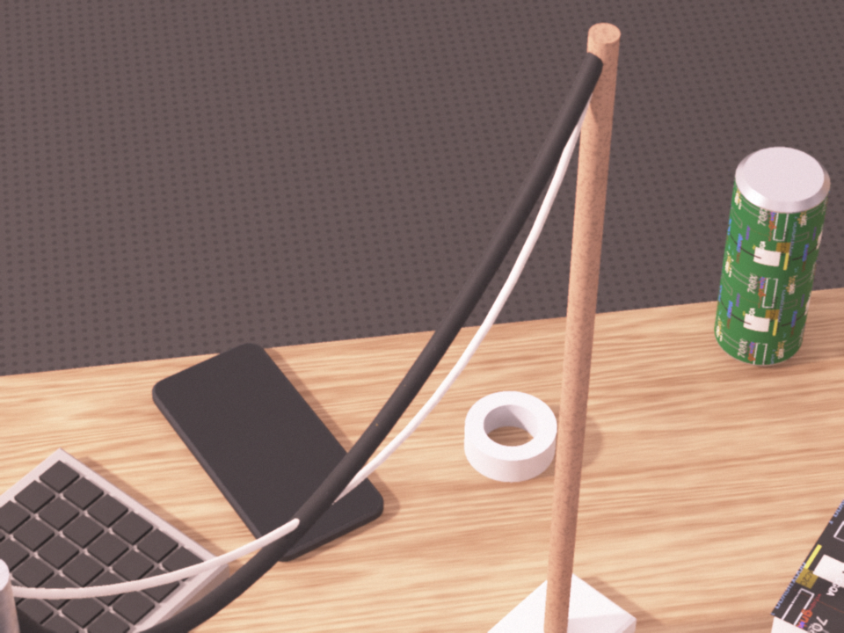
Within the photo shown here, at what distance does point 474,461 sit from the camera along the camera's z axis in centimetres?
139.0

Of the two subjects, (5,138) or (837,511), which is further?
(5,138)

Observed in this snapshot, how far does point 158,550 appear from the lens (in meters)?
1.33

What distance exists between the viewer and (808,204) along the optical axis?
135.6cm

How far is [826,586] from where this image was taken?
51.29 inches

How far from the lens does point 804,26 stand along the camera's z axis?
2.72m

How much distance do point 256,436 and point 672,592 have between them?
9.98 inches

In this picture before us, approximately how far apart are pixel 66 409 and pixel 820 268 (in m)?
1.20

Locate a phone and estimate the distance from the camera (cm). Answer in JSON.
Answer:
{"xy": [261, 445], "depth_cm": 139.4}

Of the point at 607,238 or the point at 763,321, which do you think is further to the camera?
the point at 607,238

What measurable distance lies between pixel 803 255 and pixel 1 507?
470 mm

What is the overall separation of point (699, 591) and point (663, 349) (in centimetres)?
18.0

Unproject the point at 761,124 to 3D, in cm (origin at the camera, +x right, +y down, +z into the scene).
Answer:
(36.2, -20.5, 260.5)

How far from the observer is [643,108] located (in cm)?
262.1

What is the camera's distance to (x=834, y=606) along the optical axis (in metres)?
1.29

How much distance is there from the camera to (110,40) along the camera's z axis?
2690mm

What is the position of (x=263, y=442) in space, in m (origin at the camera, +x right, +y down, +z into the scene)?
(-0.090, 0.072, 1.395)
